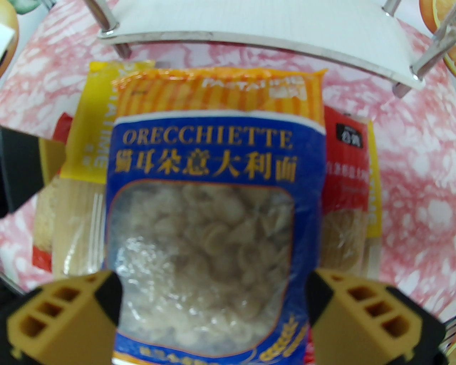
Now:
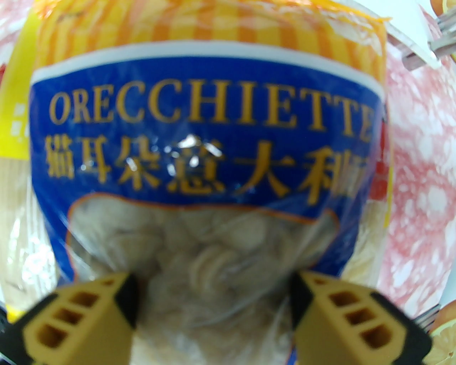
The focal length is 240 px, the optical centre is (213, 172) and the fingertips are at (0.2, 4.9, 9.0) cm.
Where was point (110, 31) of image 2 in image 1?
[162, 103]
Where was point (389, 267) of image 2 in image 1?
[392, 277]
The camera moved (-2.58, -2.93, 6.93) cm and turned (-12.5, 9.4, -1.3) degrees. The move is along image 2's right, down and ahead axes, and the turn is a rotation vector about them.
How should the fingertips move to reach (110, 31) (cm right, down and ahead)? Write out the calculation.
Match in image 1: (162, 103)
Lens distortion: small
With the camera's turn undone = (162, 103) rotated by (12.5, -9.4, 1.3) degrees = (114, 34)
Disparity in x = 114 − 110 = 4 px, too small to triangulate
Depth ≈ 7.6 cm
Right of the camera ≈ -4.1 cm
Down from the camera ≈ -5.7 cm
From the fingertips = (right, down, depth) − fingertips = (-4.1, -5.7, 7.6) − (0.2, 4.9, 9.0) = (-4.3, -10.6, -1.4) cm
Would the fingertips close on that exact spot? no
